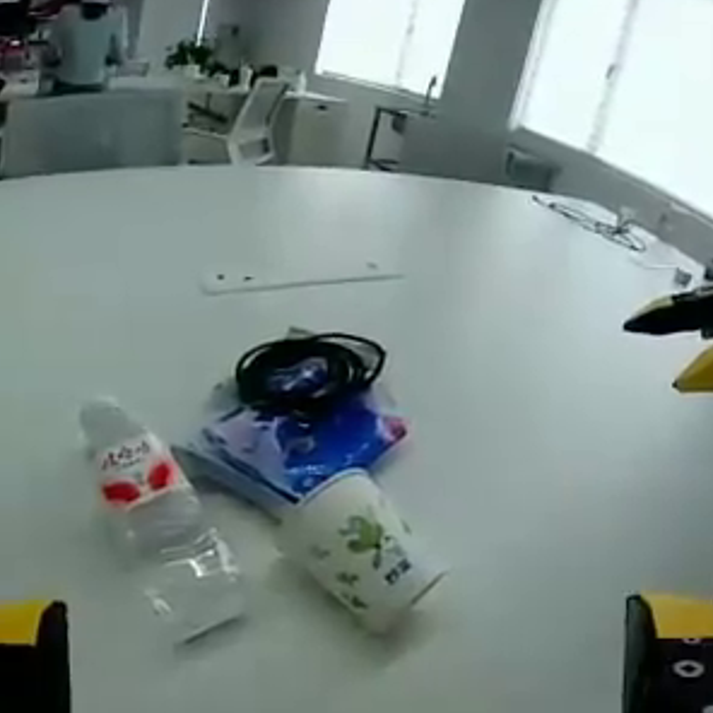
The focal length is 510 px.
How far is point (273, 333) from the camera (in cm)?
52.2
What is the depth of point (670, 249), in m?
1.643
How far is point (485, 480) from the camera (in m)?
0.405
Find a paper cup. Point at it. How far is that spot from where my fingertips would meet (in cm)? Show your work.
Where the fingertips would meet: at (336, 578), depth ≈ 12.4 cm
Paper cup: at (345, 533), depth ≈ 26.7 cm
Forward = object depth - fingertip depth = 26.7 - 12.4 = 14.3 cm
Right of the fingertips ≈ 0.2 cm
Down from the fingertips ≈ 3.1 cm
Straight-line distance = √(forward² + right² + down²) = √(14.3² + 0.2² + 3.1²) = 14.6 cm
